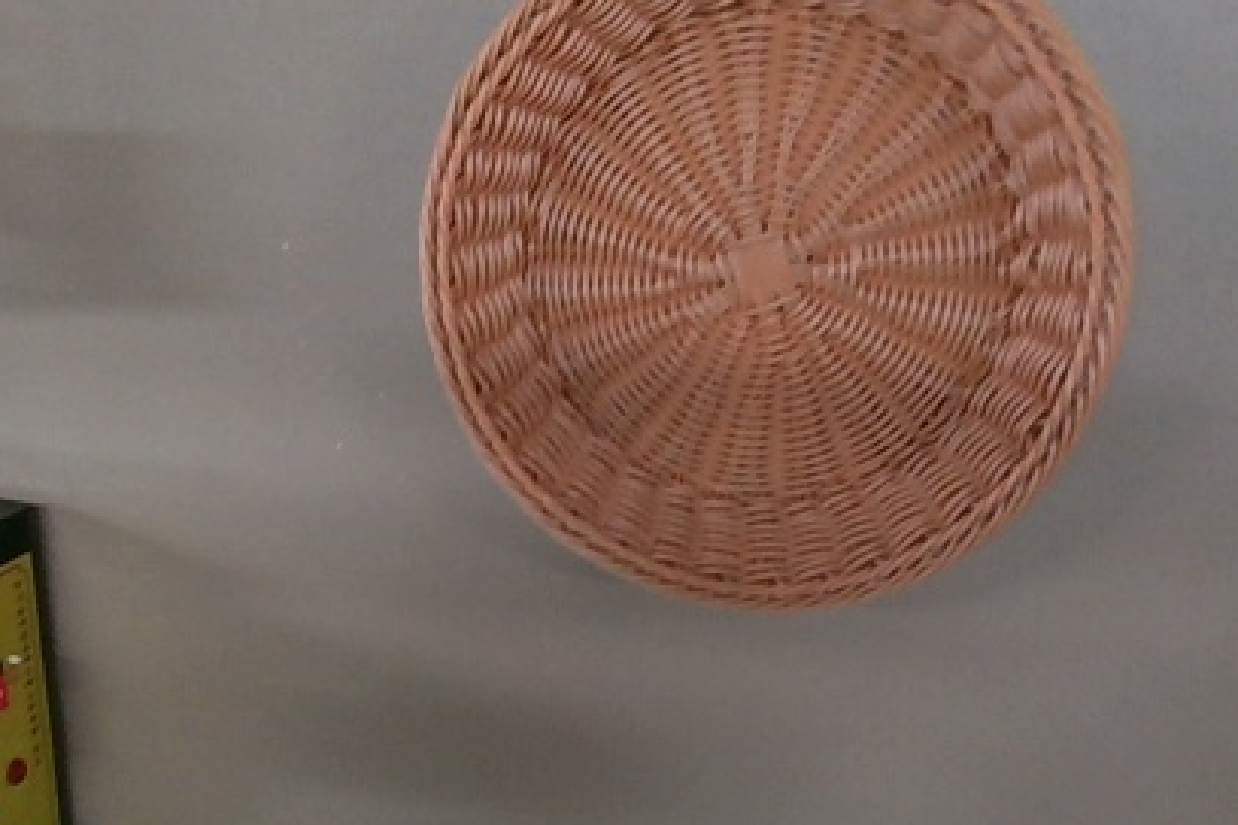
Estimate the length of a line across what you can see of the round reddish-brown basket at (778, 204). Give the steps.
Real size ≈ 28.8 cm
Opposite edges: (423, 247), (1130, 247)
Apparent size = 1130 - 423 = 707 px
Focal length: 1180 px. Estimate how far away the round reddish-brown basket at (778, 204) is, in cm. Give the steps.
Depth = focal length · real size / apparent size = 1180 · 28.8 / 707 = 48.1 cm
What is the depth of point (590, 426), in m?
0.558
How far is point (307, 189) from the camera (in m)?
0.556
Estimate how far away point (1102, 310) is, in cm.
47.0
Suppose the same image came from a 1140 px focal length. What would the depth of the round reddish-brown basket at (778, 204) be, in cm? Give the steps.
Depth = focal length · real size / apparent size = 1140 · 28.8 / 707 = 46.4 cm
